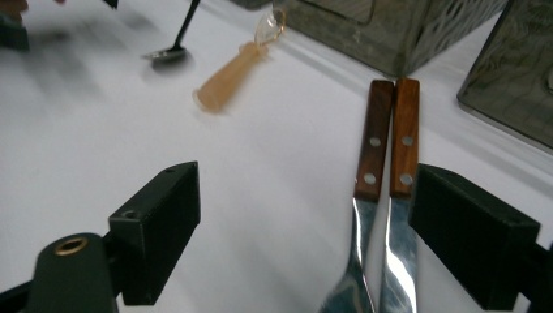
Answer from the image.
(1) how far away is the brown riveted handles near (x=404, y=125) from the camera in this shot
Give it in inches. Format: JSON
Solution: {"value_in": 6.7}
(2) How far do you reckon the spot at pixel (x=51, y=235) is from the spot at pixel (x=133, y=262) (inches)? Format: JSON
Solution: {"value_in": 5.0}
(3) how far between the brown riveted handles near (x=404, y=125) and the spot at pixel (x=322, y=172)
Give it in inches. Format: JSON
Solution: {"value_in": 2.3}
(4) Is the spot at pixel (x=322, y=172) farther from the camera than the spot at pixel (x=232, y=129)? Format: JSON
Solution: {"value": false}
